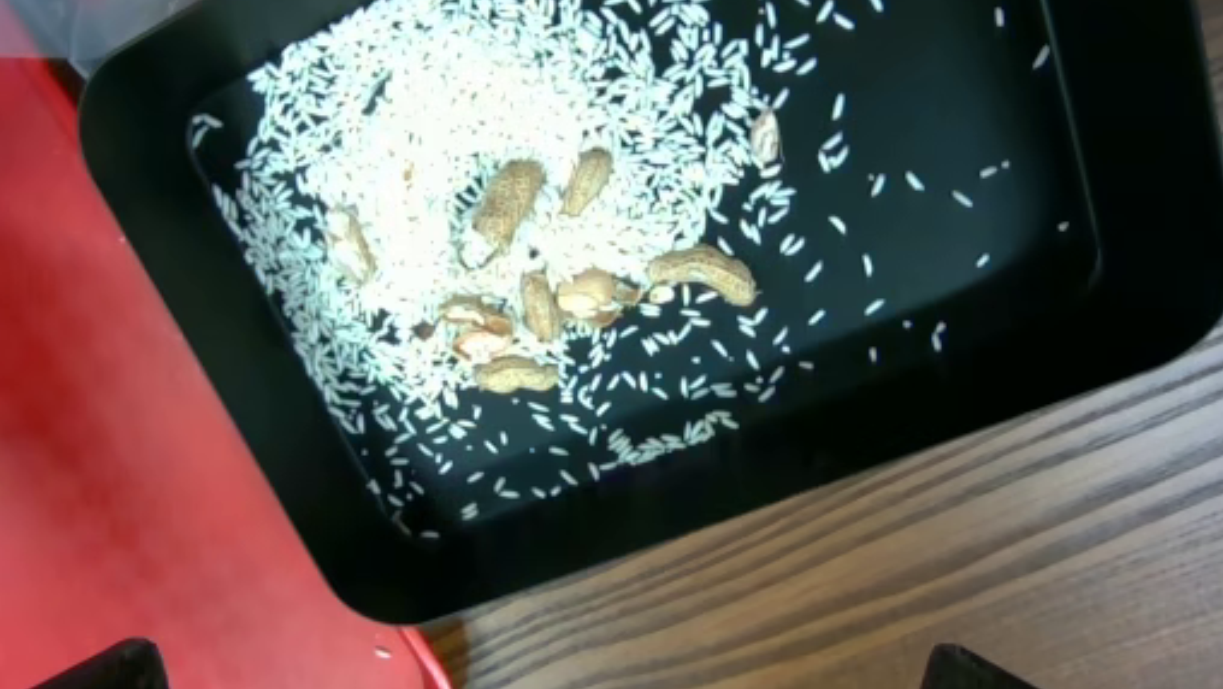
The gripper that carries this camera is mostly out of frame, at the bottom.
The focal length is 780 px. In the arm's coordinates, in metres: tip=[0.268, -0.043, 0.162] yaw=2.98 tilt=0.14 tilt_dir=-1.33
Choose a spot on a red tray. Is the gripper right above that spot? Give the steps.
Red tray: at (54, 523)
Where the gripper would land: (572, 347)
Error right in the picture: about -0.197 m
Error up in the picture: about -0.075 m
Picture right, in the arm's axes = (cos(yaw), sin(yaw)) = (cos(2.98), sin(2.98)) = (-0.987, 0.161)
Picture up, in the arm's axes = (-sin(yaw), cos(yaw)) = (-0.161, -0.987)
Move = error right * picture right + error up * picture up = -0.197 * (-0.987, 0.161) + (-0.075) * (-0.161, -0.987) = (0.207, 0.042) m
Goal = tip + move = (0.268, -0.043) + (0.207, 0.042) = (0.475, -0.001) m
Distance to move = sqrt(0.207^2 + 0.042^2) = 0.211 m
Lined up (within 0.02 m)? 0.211 >= 0.02, so no
